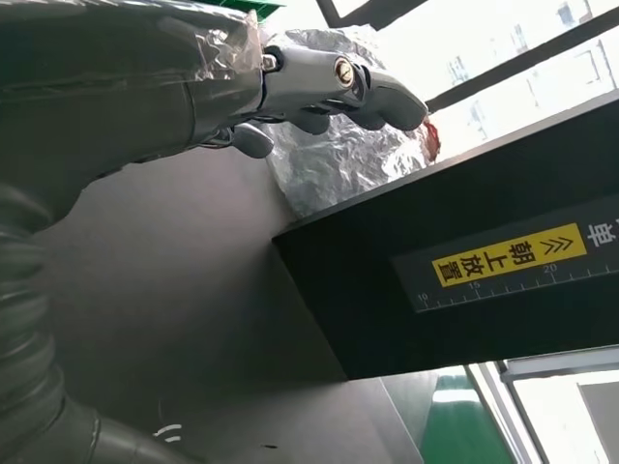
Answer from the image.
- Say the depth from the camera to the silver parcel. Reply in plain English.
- The silver parcel lies at roughly 40.8 cm from the camera.
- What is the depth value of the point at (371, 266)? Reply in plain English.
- The depth of the point at (371, 266) is 31.1 cm.
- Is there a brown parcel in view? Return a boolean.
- False
